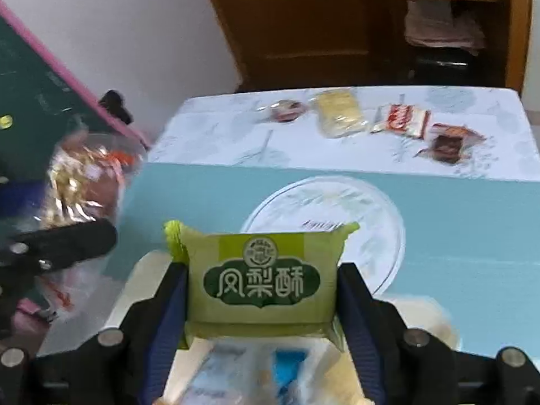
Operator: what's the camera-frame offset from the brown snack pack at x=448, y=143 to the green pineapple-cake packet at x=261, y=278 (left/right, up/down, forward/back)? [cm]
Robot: left 25.1 cm, down 8.1 cm, back 30.8 cm
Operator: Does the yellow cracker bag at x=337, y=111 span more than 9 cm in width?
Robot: no
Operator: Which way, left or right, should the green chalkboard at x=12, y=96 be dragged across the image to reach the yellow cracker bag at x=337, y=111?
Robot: right
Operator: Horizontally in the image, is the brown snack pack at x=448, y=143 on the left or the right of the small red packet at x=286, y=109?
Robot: right
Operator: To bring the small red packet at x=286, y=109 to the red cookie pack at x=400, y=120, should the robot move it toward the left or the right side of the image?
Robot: right
